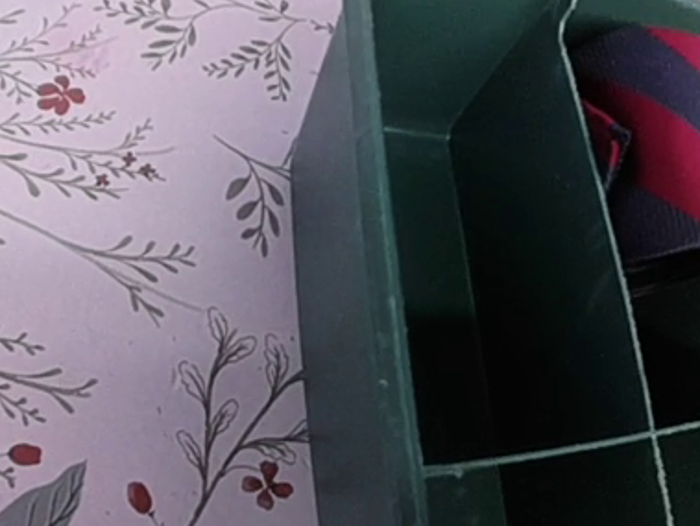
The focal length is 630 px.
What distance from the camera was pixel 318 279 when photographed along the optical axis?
0.15 m

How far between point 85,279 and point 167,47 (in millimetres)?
81

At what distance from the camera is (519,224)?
0.16 m

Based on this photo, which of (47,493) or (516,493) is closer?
(47,493)

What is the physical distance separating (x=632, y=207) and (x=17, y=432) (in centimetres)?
16.0

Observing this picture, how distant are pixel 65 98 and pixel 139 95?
0.02 meters

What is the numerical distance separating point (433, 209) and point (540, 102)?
54 millimetres

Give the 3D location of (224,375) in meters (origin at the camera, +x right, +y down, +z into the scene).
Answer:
(-0.033, 0.029, 0.161)

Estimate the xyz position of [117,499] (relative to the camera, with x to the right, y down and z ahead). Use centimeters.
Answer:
(-5.9, 5.7, 14.2)

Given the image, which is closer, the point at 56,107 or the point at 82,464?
the point at 82,464

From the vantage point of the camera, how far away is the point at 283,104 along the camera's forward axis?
197mm

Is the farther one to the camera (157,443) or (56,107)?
(56,107)

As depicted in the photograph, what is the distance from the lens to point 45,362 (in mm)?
148

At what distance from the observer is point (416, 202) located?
0.636ft

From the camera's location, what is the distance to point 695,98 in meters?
0.14

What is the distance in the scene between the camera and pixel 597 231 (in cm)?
13.1

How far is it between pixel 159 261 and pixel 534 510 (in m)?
0.12

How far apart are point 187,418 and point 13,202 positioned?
0.251 ft

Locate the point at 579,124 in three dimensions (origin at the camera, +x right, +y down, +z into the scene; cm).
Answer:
(5.2, -3.3, 13.7)

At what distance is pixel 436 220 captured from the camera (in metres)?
0.19

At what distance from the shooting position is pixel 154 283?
0.16 m
